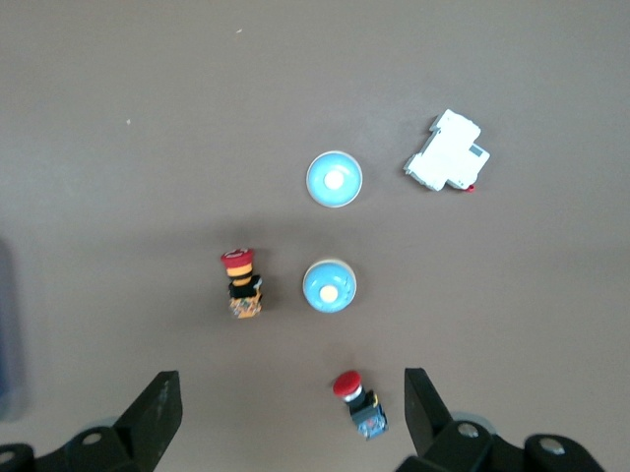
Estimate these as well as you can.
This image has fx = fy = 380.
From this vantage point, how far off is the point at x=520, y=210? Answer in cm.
43.9 cm

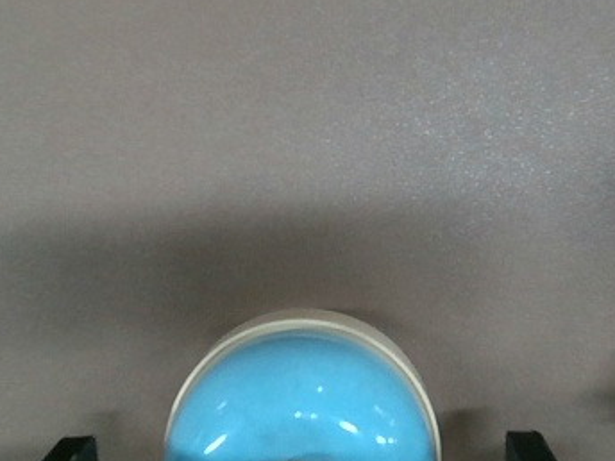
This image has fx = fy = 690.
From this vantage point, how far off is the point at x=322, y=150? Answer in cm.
16.8 cm

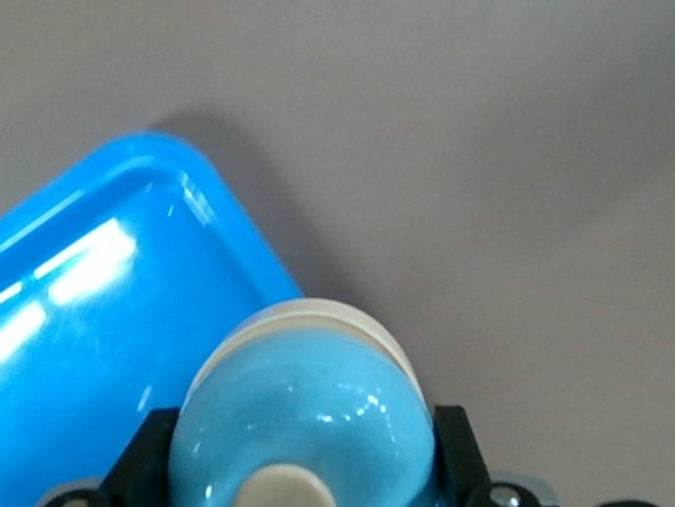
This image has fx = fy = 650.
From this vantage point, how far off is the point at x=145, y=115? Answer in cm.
30.5 cm

